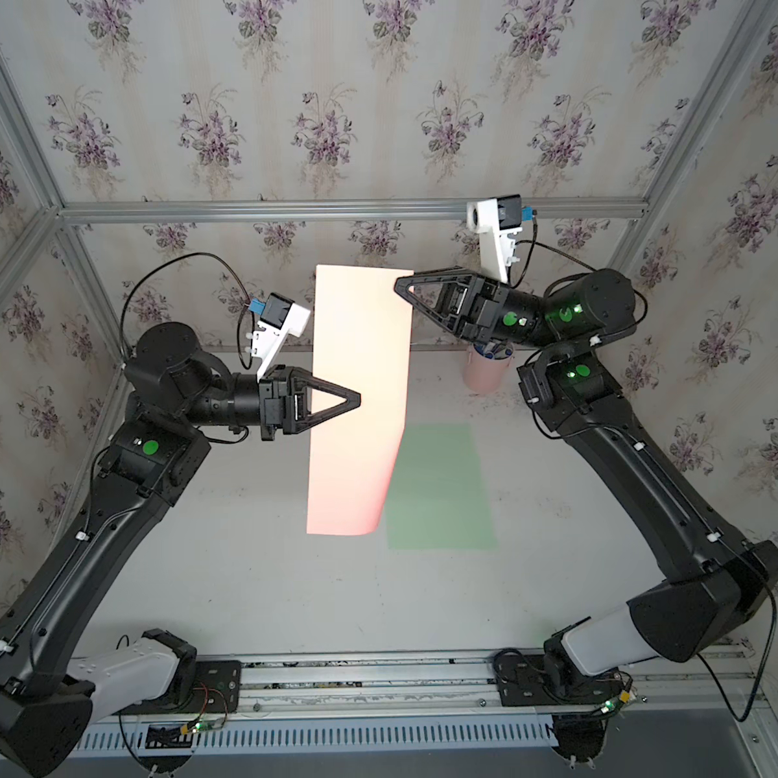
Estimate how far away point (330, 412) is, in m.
0.512
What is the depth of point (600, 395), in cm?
50.0
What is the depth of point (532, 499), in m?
0.960
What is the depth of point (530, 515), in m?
0.957
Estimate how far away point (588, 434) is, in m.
0.484
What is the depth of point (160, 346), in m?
0.441
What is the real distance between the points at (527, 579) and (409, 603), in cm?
22.4
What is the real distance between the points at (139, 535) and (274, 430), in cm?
18.7
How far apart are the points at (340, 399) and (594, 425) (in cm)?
26.1
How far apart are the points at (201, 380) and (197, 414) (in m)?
0.049
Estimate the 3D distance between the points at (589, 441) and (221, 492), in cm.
70.7
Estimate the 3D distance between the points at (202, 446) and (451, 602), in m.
0.581
